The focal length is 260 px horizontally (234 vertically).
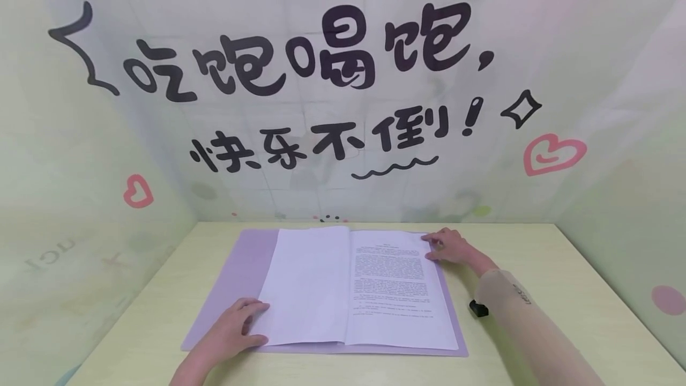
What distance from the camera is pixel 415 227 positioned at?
70.0 centimetres

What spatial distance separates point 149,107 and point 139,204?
8.80 inches

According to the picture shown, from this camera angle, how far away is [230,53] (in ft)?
1.401

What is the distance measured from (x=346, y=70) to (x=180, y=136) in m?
0.390

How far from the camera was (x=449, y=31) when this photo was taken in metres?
0.416

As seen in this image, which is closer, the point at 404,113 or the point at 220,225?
the point at 404,113

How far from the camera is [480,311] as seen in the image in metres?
0.473

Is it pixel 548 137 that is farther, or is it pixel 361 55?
pixel 548 137

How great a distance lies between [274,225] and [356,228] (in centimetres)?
22.8

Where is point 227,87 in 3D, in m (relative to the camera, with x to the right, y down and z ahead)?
(-0.228, -0.209, 0.467)

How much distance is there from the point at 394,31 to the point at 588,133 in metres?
0.453

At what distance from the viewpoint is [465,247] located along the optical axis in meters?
0.521

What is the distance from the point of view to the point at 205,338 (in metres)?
0.391

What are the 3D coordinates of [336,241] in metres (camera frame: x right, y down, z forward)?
(-0.041, 0.139, 0.646)

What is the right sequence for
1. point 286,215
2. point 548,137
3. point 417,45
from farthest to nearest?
point 286,215 > point 548,137 > point 417,45

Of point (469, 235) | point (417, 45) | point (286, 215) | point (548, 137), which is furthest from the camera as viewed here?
point (469, 235)

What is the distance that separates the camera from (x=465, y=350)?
1.462 feet

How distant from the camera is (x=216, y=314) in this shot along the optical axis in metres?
0.515

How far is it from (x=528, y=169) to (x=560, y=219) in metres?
0.203

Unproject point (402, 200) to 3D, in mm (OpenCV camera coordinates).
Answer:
(130, 26, 668)

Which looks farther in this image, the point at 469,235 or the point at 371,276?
the point at 469,235

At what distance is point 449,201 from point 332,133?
36.2 centimetres

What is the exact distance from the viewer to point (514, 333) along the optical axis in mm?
402
